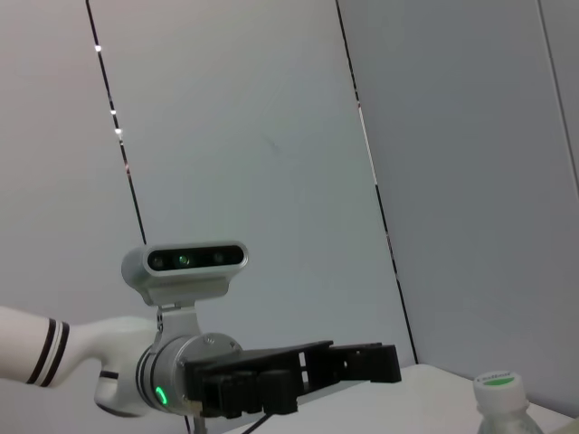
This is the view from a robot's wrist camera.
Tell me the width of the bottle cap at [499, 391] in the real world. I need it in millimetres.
30
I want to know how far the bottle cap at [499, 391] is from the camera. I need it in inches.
13.9
